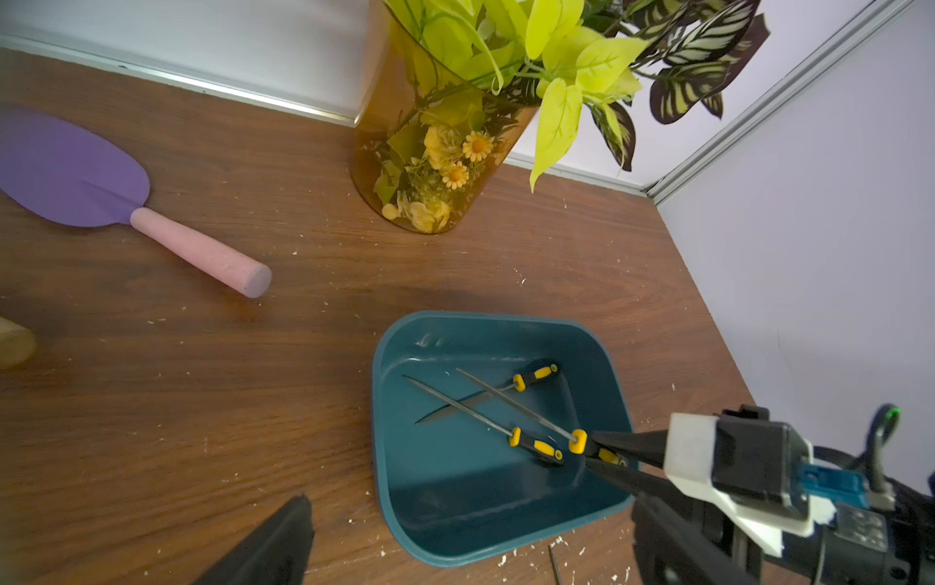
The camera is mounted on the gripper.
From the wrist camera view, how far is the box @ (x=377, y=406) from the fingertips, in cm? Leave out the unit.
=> 13.6
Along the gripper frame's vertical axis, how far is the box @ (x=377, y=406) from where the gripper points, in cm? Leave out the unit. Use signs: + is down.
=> 5.9
